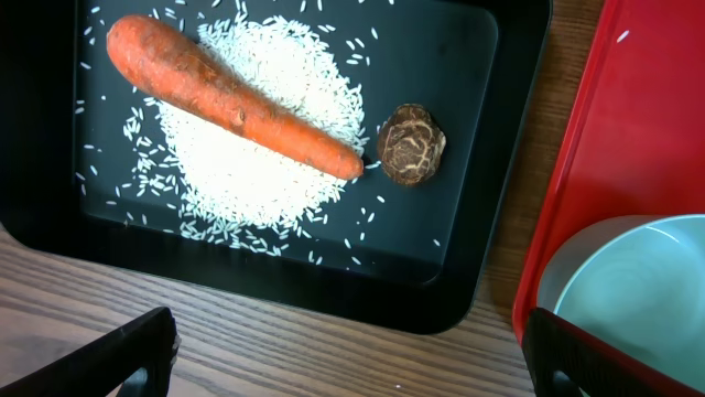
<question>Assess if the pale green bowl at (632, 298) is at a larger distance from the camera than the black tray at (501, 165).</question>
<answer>Yes.</answer>
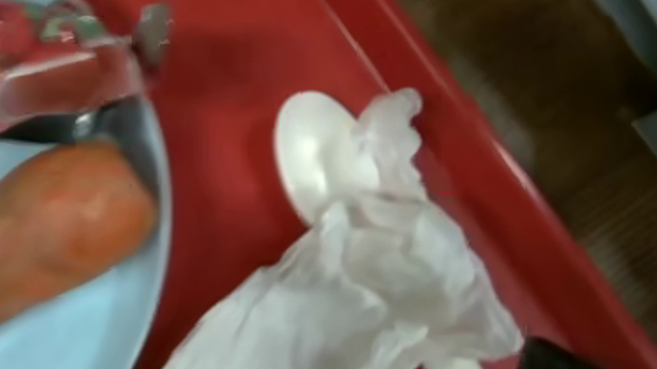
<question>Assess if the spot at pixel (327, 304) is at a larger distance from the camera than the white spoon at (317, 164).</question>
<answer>No.</answer>
